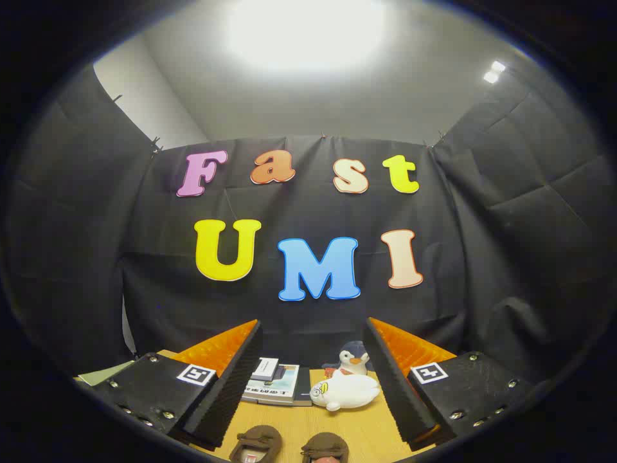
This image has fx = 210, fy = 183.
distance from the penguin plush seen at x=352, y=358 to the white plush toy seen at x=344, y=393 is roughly 14.2 cm
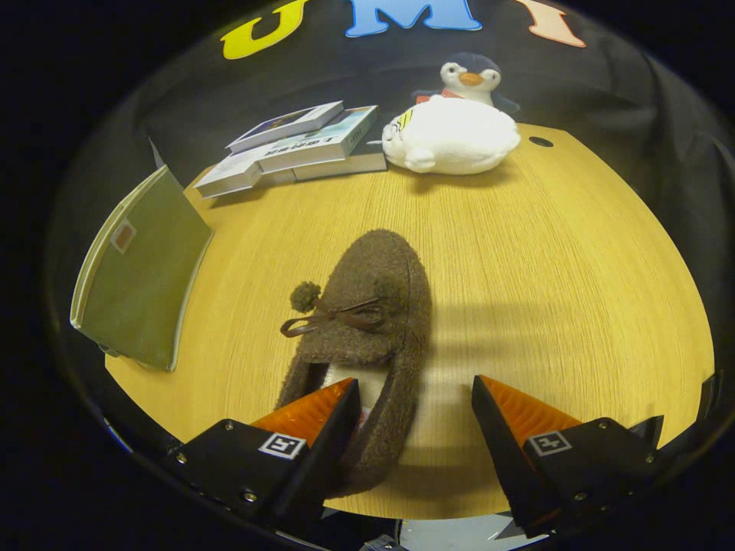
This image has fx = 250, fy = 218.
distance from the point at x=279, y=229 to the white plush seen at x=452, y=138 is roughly 26.7 cm
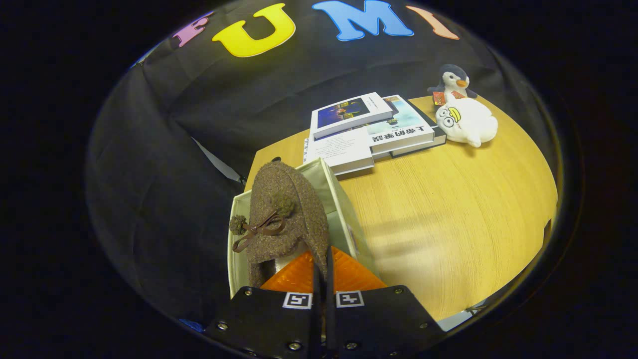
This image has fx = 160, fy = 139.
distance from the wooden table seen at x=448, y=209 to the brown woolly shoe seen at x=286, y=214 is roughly 31.8 cm
